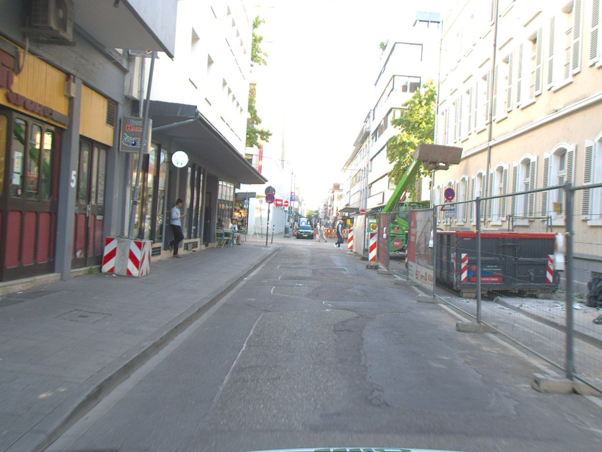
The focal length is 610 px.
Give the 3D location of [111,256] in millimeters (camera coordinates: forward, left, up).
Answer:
(13221, 4037, -620)

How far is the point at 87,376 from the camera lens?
5.67 metres

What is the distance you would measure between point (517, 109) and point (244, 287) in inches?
500

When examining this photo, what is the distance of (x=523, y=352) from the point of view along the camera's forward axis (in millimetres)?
7909

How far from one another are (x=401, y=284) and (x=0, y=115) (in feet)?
34.6

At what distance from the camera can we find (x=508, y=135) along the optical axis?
22.2 meters

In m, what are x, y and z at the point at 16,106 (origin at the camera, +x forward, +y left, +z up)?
(9.26, 4.23, 1.69)

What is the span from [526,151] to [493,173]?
3.55 metres

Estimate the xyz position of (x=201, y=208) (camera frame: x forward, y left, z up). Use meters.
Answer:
(24.82, 4.01, 0.65)

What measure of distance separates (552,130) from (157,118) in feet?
38.4

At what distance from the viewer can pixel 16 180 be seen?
9667 millimetres

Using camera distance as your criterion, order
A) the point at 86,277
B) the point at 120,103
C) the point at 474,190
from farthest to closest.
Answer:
the point at 474,190, the point at 120,103, the point at 86,277

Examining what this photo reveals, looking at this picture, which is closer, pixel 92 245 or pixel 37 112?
pixel 37 112

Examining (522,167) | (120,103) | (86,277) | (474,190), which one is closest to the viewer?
(86,277)

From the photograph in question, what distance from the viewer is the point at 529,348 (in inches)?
306

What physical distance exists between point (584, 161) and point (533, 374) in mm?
11186

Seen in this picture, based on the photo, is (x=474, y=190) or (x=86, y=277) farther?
(x=474, y=190)

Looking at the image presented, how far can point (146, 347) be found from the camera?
23.1ft

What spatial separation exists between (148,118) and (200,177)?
10212 millimetres

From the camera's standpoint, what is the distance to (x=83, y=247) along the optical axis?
500 inches

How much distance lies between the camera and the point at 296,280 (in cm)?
1601

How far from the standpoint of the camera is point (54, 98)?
1056cm

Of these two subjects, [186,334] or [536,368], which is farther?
[186,334]
